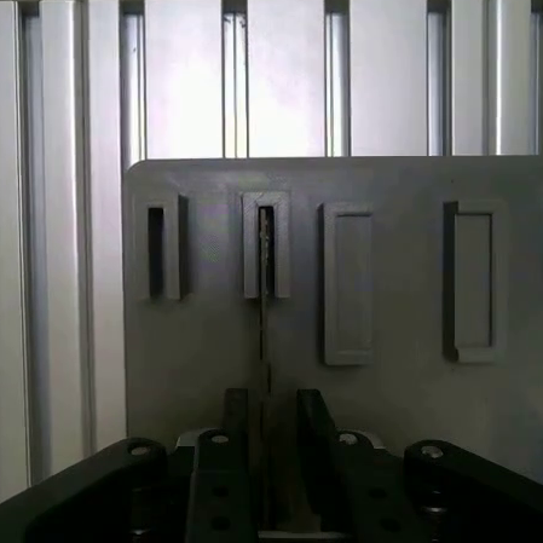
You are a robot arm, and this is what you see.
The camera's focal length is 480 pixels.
Compute the real length of the grey U-shaped holder block at (475, 231).
=> Approximately 58 millimeters.
If I'm looking through this camera, how far away is the grey fixture plate at (497, 398)?
=> Approximately 178 millimeters.
